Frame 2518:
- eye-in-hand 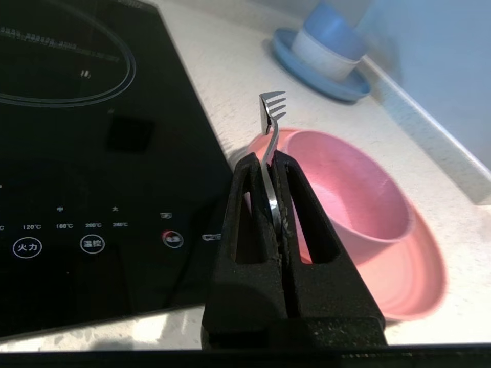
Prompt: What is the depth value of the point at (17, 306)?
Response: Looks like 14.3 centimeters.

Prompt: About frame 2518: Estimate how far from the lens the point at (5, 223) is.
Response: 16.5 centimeters from the camera.

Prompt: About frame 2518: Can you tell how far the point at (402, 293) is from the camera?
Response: 24.2 centimeters from the camera.

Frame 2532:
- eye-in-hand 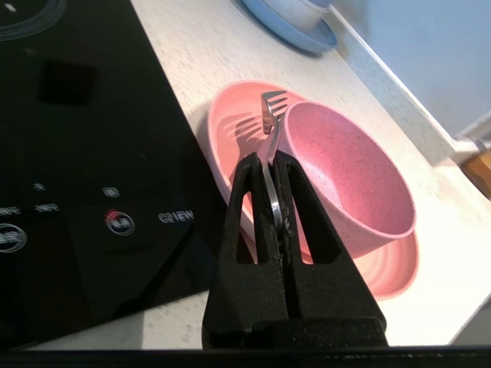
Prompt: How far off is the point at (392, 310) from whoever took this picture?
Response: Approximately 24.2 centimeters.

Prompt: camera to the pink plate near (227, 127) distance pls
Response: Around 24.8 centimeters.

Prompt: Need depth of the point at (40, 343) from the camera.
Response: Around 11.9 centimeters.

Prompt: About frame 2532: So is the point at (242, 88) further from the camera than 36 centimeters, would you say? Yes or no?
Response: No.

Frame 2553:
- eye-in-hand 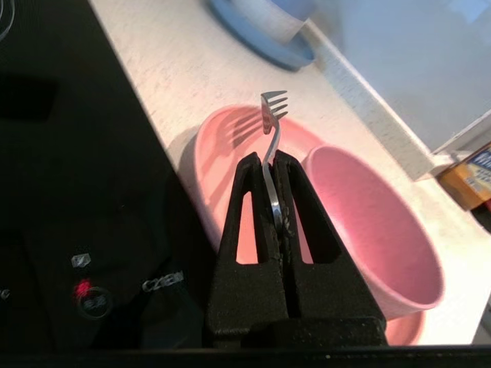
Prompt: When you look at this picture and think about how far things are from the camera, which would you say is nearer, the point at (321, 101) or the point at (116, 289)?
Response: The point at (116, 289) is nearer.

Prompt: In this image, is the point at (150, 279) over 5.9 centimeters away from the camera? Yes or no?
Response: Yes.

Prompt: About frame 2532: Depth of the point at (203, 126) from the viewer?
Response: 24.5 centimeters.

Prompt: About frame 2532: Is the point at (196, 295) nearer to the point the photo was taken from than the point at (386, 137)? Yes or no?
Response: Yes.

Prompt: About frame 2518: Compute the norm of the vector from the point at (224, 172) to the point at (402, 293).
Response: roughly 16.1 centimeters

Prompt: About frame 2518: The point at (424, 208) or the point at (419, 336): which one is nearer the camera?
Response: Looks like the point at (419, 336).

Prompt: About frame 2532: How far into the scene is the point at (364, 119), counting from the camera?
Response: I'd estimate 44.4 centimeters.

